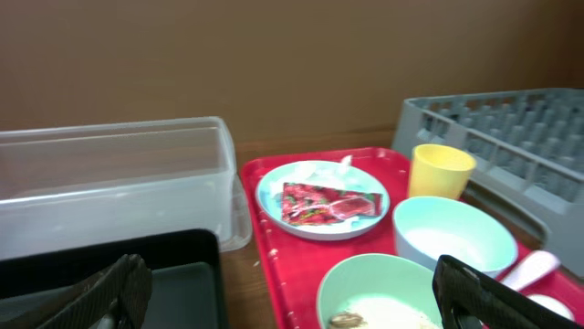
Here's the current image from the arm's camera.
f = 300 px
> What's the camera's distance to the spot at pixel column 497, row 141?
About 40.2 cm.
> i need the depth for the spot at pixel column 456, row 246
About 35.0 cm.
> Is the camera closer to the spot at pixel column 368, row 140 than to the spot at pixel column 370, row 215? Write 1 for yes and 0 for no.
0
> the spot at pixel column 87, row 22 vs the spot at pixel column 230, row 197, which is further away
The spot at pixel column 87, row 22.
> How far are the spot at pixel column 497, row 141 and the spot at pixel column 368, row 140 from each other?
About 27.6 cm.
